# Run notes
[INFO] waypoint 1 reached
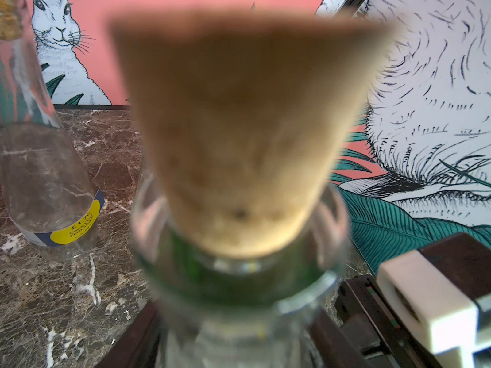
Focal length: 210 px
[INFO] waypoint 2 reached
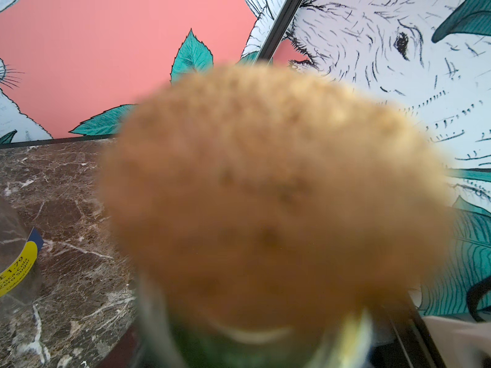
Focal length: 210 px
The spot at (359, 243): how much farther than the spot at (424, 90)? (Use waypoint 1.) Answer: 18 cm
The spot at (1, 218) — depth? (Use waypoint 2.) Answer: 17 cm
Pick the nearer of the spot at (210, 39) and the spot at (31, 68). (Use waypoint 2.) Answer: The spot at (31, 68)
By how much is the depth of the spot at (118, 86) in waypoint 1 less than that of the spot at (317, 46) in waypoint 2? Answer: 16 cm
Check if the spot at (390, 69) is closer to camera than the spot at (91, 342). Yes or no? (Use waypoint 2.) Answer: No
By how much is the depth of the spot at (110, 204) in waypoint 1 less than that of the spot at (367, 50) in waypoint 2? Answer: 19 cm
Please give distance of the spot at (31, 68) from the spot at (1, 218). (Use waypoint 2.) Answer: 32 cm
